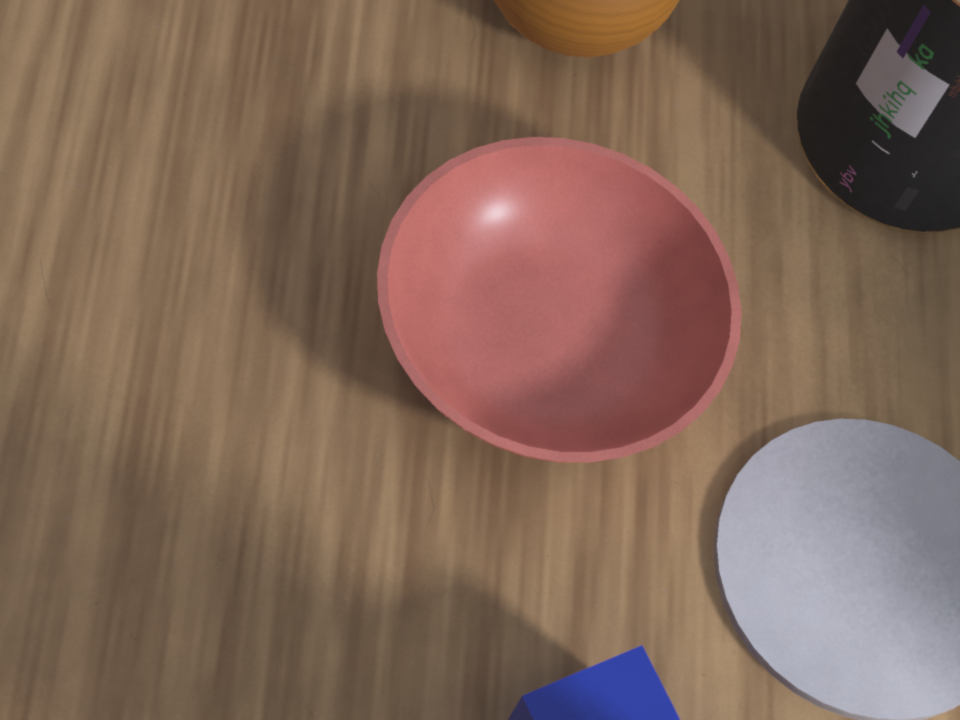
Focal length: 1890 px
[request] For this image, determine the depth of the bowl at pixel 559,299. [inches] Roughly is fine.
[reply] approximately 22 in
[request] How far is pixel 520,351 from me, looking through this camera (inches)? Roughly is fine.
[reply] approximately 22 in
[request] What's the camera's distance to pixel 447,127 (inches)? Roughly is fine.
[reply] approximately 24 in
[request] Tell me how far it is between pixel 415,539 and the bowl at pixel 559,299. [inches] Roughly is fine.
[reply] approximately 4 in
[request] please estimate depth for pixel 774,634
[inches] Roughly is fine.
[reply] approximately 21 in
